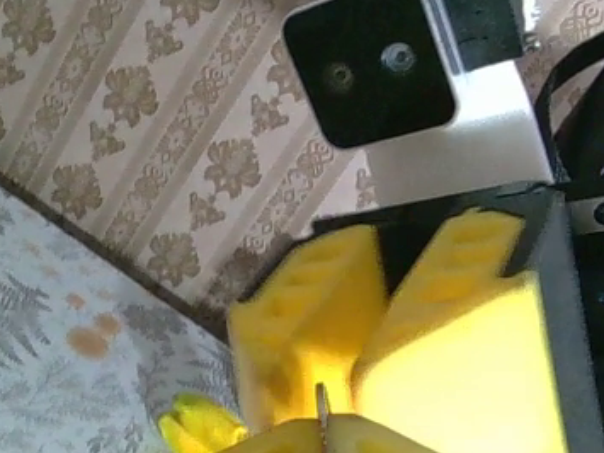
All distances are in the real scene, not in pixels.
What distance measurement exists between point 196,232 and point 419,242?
0.62 meters

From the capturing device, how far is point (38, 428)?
0.51 meters

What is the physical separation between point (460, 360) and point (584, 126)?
150mm

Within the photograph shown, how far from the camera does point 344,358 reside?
0.14 m

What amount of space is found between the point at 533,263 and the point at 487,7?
0.260 feet

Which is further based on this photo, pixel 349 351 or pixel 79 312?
pixel 79 312

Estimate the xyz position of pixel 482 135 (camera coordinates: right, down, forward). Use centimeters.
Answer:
(4.9, -2.5, 17.9)

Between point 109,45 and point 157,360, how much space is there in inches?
13.78

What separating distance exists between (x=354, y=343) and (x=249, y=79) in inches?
23.87

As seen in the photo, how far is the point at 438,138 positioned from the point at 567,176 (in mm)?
72

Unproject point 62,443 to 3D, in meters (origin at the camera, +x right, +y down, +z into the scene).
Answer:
(-0.183, 0.165, 0.512)

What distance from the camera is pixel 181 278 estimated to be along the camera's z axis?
2.633ft

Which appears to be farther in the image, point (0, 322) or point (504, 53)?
point (0, 322)

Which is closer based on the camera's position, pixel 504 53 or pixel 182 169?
pixel 504 53

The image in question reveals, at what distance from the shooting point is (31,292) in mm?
631

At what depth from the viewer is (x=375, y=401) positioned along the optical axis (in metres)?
0.11

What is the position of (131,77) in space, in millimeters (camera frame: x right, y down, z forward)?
(-191, -167, 742)

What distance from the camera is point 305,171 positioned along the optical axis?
0.73 m

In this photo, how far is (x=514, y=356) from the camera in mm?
112

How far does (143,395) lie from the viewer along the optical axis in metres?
0.61

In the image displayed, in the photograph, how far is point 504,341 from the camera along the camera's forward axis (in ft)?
0.37

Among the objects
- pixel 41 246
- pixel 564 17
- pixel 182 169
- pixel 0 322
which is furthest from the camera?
pixel 182 169

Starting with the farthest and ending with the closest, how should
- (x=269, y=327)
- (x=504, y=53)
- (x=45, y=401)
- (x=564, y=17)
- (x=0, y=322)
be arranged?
(x=564, y=17) → (x=0, y=322) → (x=45, y=401) → (x=504, y=53) → (x=269, y=327)
